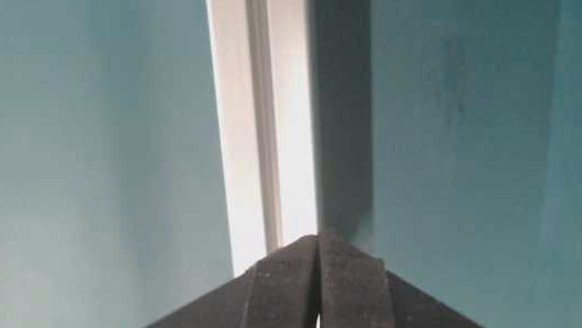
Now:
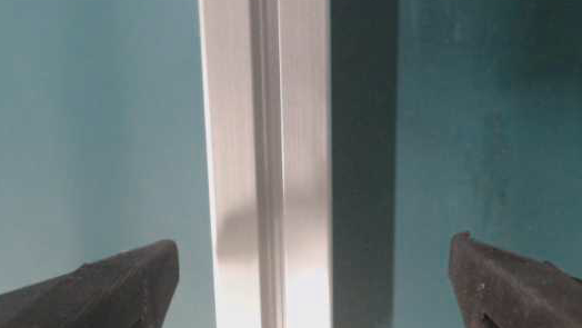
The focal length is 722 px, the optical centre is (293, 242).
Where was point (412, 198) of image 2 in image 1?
[386, 109]
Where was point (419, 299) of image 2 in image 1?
[394, 193]
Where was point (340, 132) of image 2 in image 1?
[326, 56]
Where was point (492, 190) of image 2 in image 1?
[452, 102]
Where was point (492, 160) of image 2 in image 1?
[452, 76]
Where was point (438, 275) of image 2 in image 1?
[409, 173]
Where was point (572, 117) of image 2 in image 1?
[518, 39]
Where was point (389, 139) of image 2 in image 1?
[366, 61]
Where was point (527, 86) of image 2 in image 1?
[479, 13]
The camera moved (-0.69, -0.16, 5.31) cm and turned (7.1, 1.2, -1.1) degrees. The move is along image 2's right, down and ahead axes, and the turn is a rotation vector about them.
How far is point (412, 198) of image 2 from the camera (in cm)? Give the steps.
In image 1: (386, 109)
Lens distortion: small
With the camera's turn undone = (386, 109) rotated by (-7.1, -1.2, 1.1) degrees = (371, 202)
Parallax in x = 371 - 412 = -41 px
Pixels from centre = 371 - 293 = 78 px
Depth = (focal length * move right - pixels from centre * move ahead) / parallax = (722 * (-0.69) - 78 * 5.31) / (-41) = (-498.18 - 414.18) / (-41) = -912.36 / (-41) = 22.3 cm
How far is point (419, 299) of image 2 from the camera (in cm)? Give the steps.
In image 1: (394, 193)
Lens distortion: small
With the camera's turn undone = (394, 193) rotated by (-7.1, -1.2, 1.1) degrees = (379, 284)
Parallax in x = 379 - 419 = -40 px
Pixels from centre = 379 - 293 = 86 px
Depth = (focal length * move right - pixels from centre * move ahead) / parallax = (722 * (-0.69) - 86 * 5.31) / (-40) = (-498.18 - 456.66) / (-40) = -954.84 / (-40) = 23.9 cm
